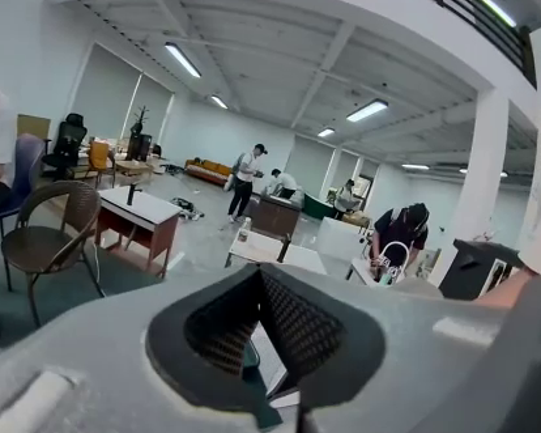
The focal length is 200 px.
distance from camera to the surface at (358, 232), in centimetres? 388 cm.
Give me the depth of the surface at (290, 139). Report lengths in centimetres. 448 cm.
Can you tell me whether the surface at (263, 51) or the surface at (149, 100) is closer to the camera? The surface at (263, 51).
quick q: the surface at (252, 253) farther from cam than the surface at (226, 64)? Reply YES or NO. NO.
